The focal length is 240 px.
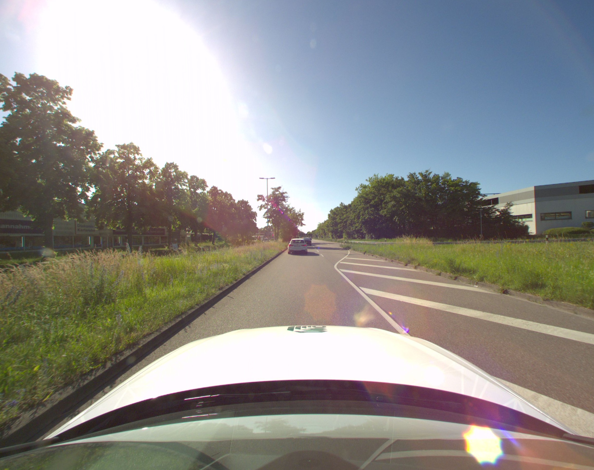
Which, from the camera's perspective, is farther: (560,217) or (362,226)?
(362,226)

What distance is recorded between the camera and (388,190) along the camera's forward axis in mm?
47234

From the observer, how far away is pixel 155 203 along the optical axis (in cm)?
3339

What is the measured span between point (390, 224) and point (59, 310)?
4598 cm

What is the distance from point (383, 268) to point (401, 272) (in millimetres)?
1337

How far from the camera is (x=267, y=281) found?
825cm

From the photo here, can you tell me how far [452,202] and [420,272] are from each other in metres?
35.6

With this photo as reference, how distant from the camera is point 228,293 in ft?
21.5

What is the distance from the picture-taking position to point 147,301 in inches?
190

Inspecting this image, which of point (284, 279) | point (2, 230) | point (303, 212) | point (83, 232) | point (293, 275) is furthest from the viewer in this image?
point (303, 212)

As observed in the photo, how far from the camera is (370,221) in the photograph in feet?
160

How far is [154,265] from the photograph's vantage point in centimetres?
643

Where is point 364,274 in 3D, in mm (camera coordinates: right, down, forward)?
(2728, 1575, 9540)

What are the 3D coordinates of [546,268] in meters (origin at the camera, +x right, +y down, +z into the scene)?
(7.54, 1.00, 6.95)

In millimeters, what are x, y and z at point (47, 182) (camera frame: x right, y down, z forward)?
(-23177, -4825, 22788)

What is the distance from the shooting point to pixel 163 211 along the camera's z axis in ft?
108

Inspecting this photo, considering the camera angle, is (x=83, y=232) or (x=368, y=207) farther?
(x=368, y=207)

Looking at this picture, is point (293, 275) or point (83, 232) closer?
point (293, 275)

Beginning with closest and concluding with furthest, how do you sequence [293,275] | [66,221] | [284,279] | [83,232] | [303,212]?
1. [284,279]
2. [293,275]
3. [66,221]
4. [83,232]
5. [303,212]

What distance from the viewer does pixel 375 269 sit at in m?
10.9

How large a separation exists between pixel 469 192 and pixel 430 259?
31.2 m

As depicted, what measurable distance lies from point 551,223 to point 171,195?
6130 centimetres

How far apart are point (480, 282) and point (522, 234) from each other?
3559cm
